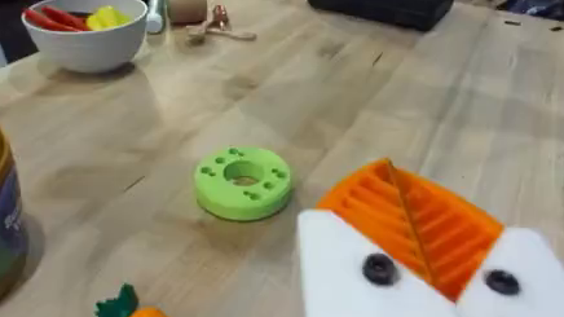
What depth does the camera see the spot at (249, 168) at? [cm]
44.0 cm

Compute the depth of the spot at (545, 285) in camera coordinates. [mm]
116 mm

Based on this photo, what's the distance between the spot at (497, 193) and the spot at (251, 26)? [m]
0.472 m

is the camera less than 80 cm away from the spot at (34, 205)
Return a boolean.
true

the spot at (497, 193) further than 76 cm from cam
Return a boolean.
false

